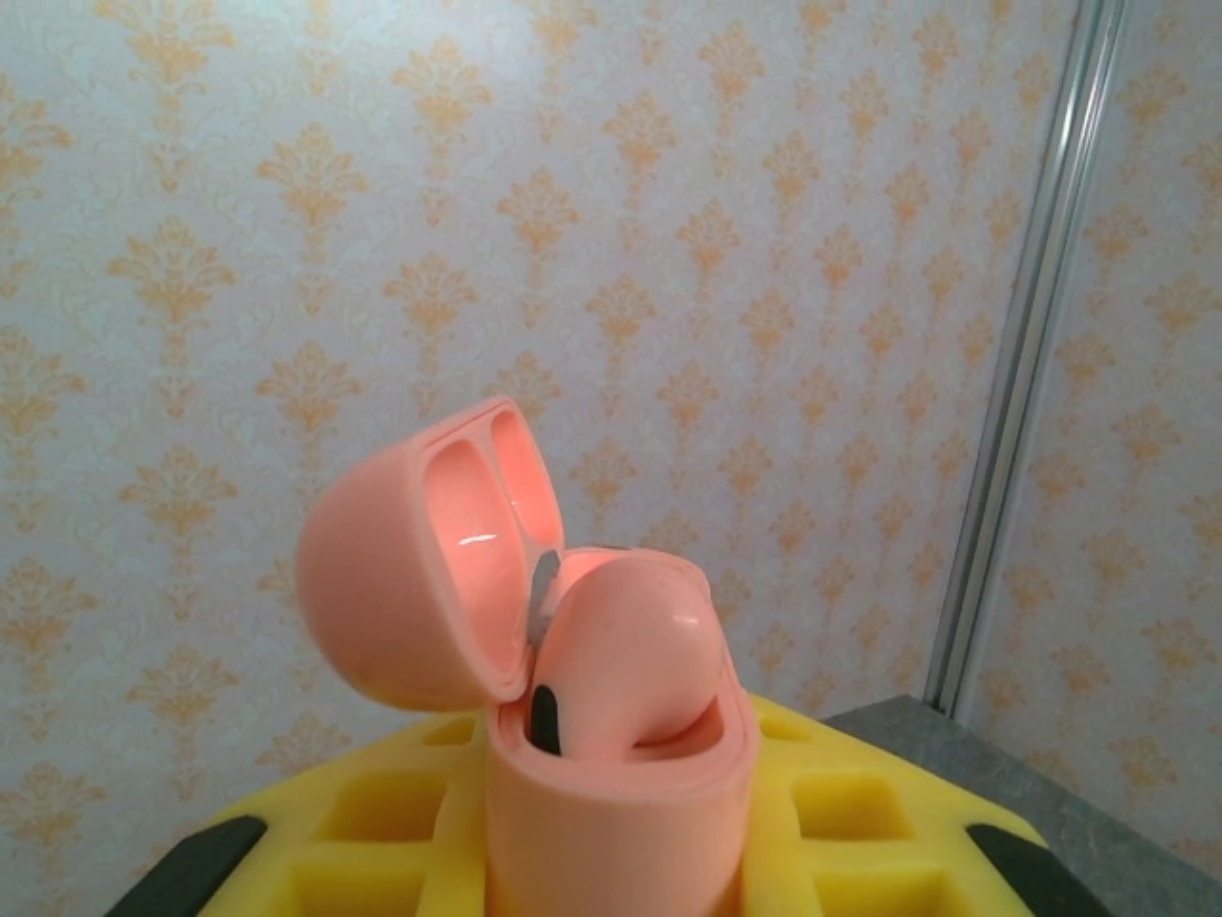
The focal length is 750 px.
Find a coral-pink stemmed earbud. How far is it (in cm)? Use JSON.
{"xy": [631, 660], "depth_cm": 6.5}
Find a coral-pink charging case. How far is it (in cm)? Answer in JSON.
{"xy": [422, 545], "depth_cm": 5.9}
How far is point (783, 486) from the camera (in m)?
0.68
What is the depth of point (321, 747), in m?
0.51
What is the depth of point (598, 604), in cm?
6.7
